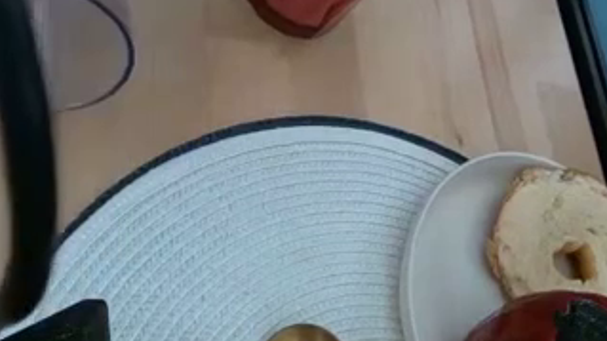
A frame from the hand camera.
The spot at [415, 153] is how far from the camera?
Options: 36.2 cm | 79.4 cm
36.2 cm
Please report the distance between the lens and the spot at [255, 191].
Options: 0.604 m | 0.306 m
0.306 m
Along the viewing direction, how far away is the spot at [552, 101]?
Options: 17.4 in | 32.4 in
17.4 in
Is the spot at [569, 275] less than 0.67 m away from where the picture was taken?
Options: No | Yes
Yes
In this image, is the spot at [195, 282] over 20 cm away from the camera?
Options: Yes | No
Yes
